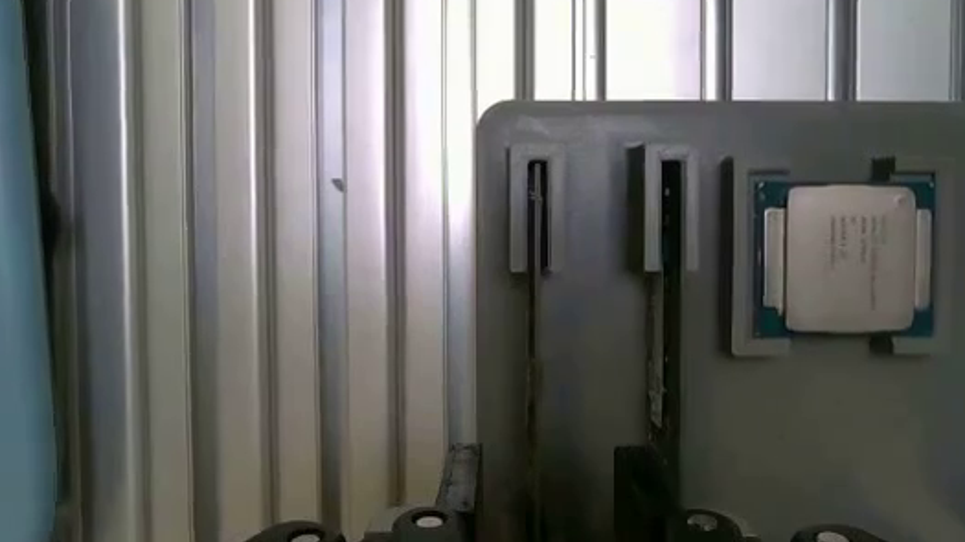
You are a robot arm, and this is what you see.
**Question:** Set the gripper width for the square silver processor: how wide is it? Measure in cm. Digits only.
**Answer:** 3.8

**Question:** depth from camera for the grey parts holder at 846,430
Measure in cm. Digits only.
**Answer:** 22.0

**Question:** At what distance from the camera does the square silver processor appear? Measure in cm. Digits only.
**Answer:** 20.4

